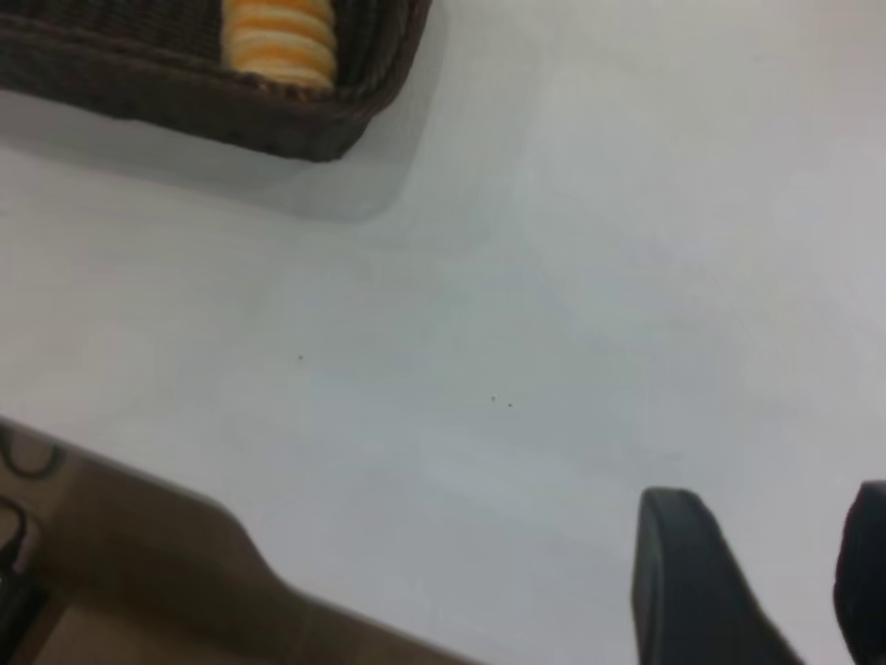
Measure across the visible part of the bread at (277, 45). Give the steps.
Physical size ≈ 6.3 cm
Edge pixels: (222, 45), (335, 45)
Size in pixels = 335 - 222 = 113 px
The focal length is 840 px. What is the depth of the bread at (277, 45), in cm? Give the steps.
Distance from the camera = focal length × physical size / size in pixels = 840 × 6.3 / 113 = 46.8 cm
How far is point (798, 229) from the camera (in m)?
0.515
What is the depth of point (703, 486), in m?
0.437
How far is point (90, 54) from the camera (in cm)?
40.1
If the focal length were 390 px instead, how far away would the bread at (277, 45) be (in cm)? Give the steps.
Distance from the camera = focal length × physical size / size in pixels = 390 × 6.3 / 113 = 21.7 cm
